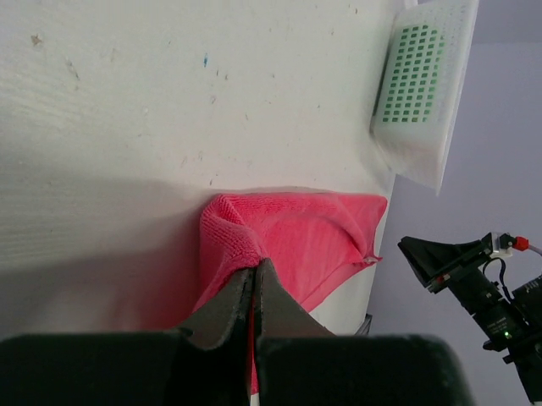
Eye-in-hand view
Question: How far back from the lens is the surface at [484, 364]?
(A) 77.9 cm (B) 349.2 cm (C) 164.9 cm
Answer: (A) 77.9 cm

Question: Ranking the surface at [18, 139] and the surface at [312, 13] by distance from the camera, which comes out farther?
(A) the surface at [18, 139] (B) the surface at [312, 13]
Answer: (B) the surface at [312, 13]

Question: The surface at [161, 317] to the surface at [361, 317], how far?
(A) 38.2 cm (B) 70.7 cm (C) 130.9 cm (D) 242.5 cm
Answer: (B) 70.7 cm

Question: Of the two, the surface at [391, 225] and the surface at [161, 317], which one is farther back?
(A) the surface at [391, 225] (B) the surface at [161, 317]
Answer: (A) the surface at [391, 225]

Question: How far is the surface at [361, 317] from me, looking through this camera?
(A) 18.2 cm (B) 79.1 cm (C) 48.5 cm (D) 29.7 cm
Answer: (B) 79.1 cm

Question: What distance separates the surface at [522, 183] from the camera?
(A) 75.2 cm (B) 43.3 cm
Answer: (A) 75.2 cm

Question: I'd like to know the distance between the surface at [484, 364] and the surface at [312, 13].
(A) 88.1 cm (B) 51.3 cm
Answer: (A) 88.1 cm

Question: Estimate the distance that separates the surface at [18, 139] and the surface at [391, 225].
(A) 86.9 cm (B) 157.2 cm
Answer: (A) 86.9 cm

